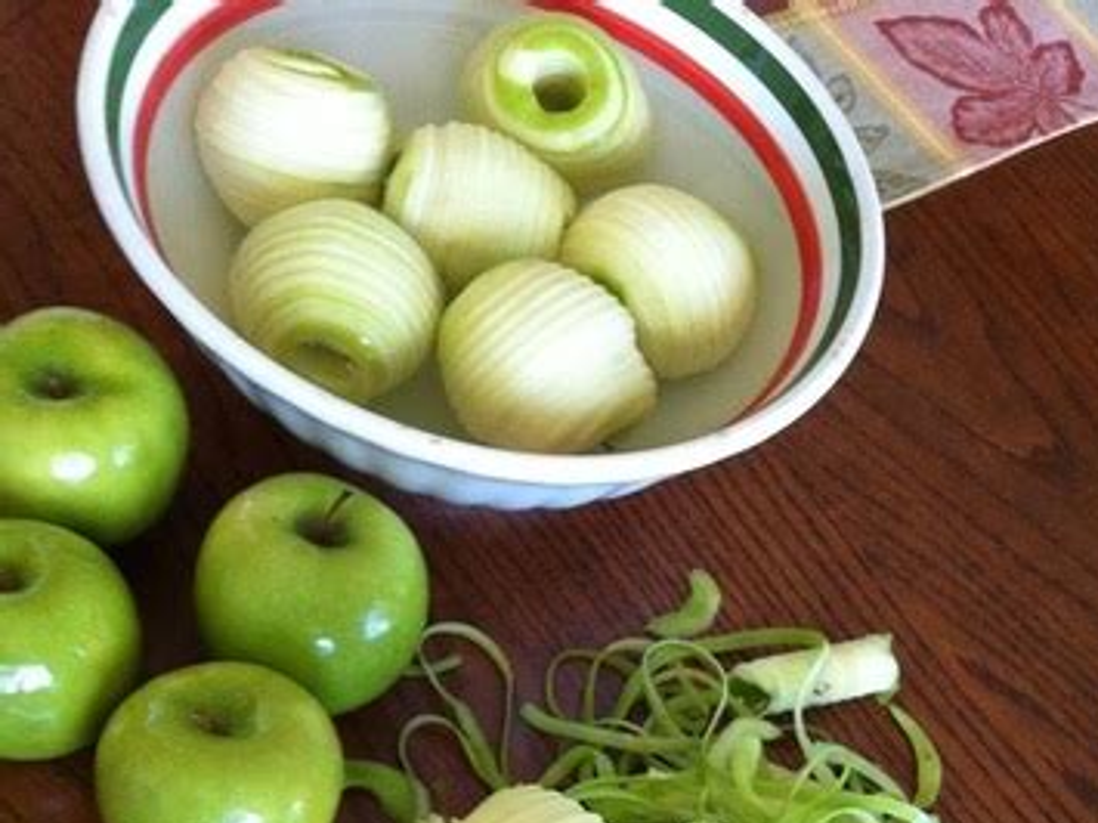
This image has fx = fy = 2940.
Q: Looking at this photo, what's the depth of point [691, 617]?
A: 93.7cm
Q: What depth does the camera see the unpeeled green apple located at [221, 778] at?
A: 81.5cm
Q: Find the distance between point [805, 546] and the camera.
A: 97.5cm
Q: Judge whether point [997, 409] lies more than 250cm away from the camera.
A: no
Q: I'm wondering how far the unpeeled green apple located at [221, 778] is from point [471, 676].
A: 12.3cm
